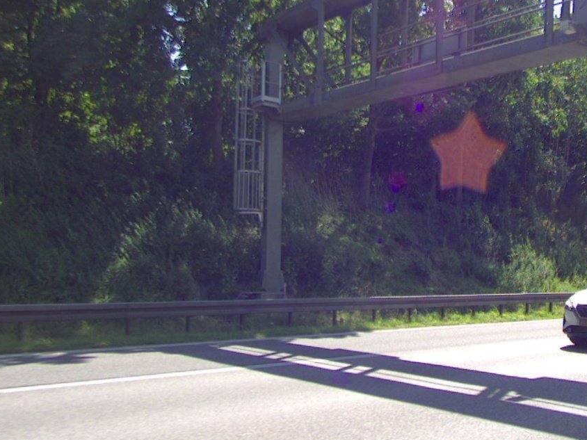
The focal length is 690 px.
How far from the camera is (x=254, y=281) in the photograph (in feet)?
65.8

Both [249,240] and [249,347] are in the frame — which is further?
[249,240]

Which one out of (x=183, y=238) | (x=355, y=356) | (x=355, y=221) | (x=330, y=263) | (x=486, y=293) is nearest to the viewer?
(x=355, y=356)

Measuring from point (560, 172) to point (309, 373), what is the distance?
1224 inches

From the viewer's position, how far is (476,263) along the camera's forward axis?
2674 cm

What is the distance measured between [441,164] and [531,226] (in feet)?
22.2

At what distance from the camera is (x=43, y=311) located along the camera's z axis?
43.0 feet

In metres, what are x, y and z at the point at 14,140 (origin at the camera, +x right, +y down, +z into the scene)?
(-8.67, -2.34, 22.89)

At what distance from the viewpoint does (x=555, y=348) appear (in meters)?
12.5

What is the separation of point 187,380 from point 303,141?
2235 centimetres

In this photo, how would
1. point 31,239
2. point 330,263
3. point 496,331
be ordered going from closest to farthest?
point 496,331, point 31,239, point 330,263

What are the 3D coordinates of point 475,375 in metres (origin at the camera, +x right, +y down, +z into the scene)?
(2.52, 2.08, 9.26)

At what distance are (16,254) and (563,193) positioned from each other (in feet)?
105

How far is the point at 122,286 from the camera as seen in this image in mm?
17549

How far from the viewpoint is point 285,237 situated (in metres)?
21.3

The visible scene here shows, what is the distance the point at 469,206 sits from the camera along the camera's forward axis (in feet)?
103

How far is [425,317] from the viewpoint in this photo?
18989mm

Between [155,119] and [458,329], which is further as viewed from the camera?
[155,119]

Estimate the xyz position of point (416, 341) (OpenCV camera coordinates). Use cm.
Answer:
(251, 237, 1375)

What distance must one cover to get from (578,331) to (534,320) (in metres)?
6.77

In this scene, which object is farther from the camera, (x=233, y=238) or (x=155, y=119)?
(x=155, y=119)

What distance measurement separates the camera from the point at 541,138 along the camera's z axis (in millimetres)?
42056

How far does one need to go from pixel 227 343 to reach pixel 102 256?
5829 millimetres
